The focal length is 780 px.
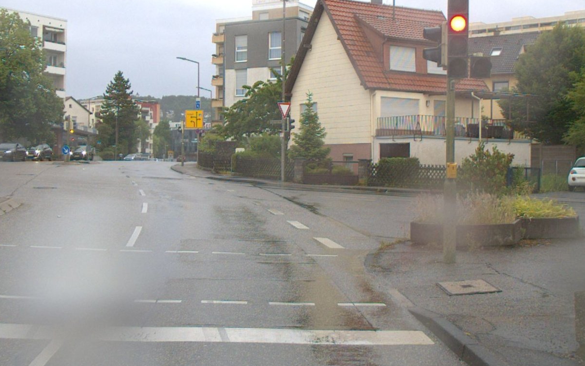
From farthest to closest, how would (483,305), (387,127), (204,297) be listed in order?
(387,127) > (204,297) > (483,305)

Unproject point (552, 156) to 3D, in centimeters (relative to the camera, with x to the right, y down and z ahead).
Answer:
(1526, -147, 4663)

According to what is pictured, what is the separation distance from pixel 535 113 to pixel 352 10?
1272 centimetres

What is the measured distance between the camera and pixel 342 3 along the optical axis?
4082 cm

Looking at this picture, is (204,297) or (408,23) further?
(408,23)

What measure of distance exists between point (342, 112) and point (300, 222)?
2358 cm

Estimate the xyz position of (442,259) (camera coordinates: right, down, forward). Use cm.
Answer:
(204, 99, 1077)

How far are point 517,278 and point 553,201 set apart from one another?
4.41m

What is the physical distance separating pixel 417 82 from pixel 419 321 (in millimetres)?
32857

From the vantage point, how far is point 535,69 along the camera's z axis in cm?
4557

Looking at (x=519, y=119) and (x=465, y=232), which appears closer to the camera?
(x=465, y=232)

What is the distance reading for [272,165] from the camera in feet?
123

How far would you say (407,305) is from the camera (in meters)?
7.98

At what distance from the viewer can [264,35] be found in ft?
222

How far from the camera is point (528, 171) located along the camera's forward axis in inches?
1235

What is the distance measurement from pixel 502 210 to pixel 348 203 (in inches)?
412

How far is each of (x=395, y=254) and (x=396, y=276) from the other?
1593 millimetres

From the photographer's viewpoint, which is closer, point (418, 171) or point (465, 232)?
point (465, 232)

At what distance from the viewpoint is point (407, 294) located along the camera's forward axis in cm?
854

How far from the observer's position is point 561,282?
28.1ft

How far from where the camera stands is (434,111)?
39569mm

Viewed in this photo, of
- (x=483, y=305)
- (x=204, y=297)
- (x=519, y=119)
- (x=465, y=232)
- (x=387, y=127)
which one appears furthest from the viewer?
(x=519, y=119)

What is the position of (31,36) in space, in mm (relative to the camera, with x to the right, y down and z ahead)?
(-26091, -13911, 76527)
